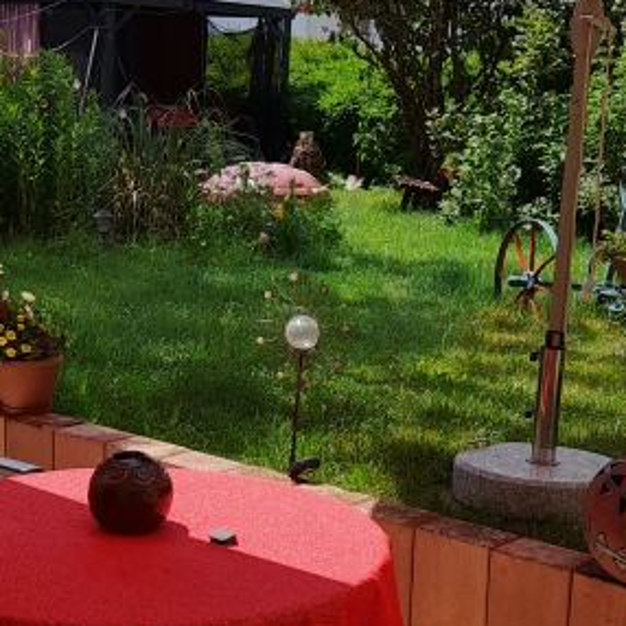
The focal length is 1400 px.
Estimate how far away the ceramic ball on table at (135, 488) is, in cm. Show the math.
Edge pixels: (87, 493), (173, 493)
True span ≈ 14.7 cm
Span in pixels = 173 - 87 = 86 px
Depth = focal length · true span / span in pixels = 1400 · 14.7 / 86 = 239.3 cm
